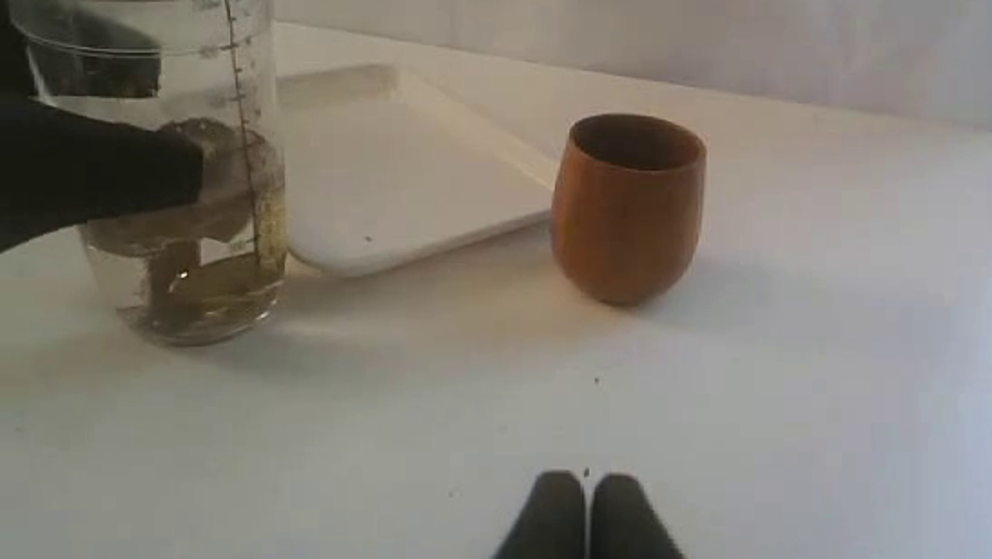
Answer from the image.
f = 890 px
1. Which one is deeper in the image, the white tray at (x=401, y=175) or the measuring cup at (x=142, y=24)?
the white tray
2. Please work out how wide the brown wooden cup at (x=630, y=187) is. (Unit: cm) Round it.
about 7 cm
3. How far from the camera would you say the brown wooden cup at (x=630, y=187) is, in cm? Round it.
about 40 cm
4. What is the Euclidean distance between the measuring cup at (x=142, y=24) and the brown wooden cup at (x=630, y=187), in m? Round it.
about 0.20 m
